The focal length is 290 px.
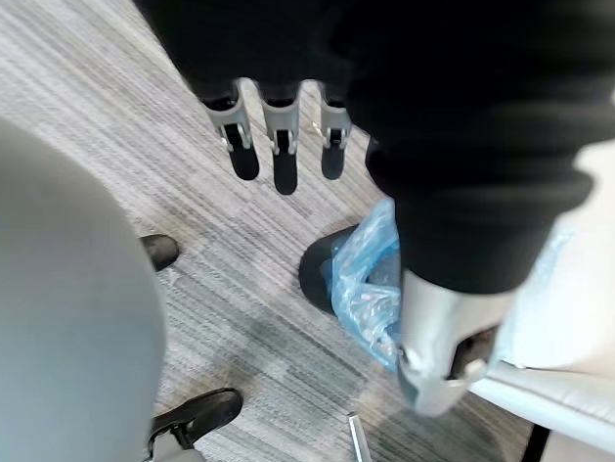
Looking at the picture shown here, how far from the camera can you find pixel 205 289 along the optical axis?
0.563 m

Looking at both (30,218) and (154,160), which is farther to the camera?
(154,160)

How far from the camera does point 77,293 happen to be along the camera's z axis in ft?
0.456

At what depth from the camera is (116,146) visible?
530 millimetres

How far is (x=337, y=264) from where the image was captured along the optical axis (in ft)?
1.254

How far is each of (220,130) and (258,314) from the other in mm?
509

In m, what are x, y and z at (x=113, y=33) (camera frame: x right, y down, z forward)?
(-0.346, -0.353, 0.547)

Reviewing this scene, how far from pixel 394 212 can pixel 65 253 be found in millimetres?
149

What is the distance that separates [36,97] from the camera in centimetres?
49.3

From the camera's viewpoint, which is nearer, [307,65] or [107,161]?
[307,65]

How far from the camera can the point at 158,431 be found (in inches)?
18.45

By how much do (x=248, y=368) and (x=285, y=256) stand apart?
0.762 feet

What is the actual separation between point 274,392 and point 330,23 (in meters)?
0.655

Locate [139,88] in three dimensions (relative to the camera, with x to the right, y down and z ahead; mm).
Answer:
(-304, -258, 553)

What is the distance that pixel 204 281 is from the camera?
0.563m

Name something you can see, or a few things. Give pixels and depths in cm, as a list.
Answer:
- blue bag (362,280): 35.3 cm

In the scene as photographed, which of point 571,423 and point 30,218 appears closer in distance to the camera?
point 30,218

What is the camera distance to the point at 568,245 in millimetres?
435
